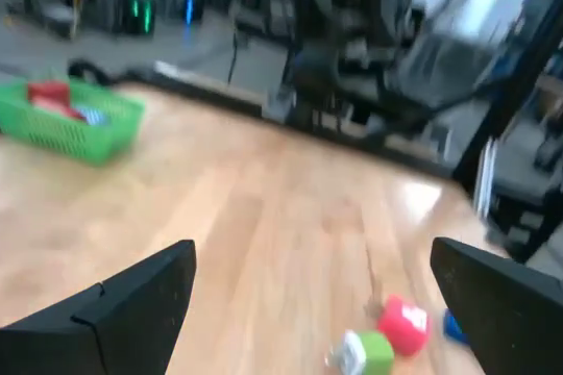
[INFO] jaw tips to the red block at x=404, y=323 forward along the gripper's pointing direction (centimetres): 14.3
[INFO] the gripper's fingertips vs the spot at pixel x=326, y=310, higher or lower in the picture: higher
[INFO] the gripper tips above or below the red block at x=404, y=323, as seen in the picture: above
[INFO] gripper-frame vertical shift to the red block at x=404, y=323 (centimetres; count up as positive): -15.6
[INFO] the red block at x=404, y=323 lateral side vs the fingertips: right
